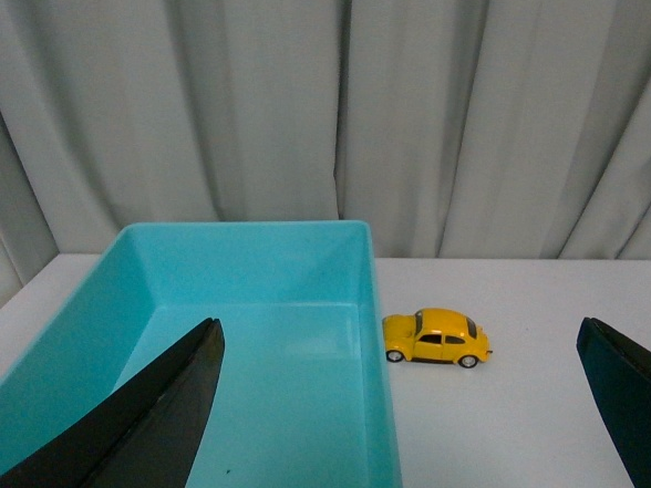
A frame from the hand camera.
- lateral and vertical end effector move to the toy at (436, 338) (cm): 6.7 right, 21.9 down
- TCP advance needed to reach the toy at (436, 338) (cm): 22.3
